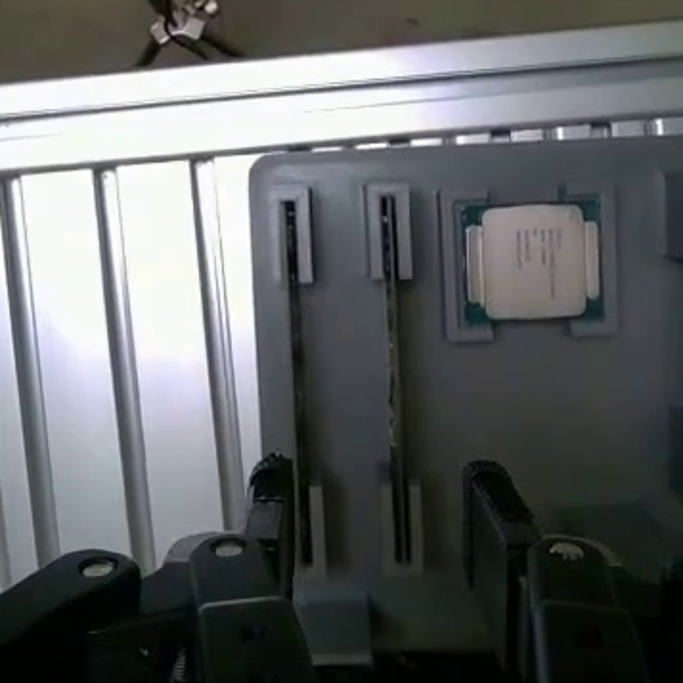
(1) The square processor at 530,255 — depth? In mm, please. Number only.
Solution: 278
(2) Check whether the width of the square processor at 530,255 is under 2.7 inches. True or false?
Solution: true
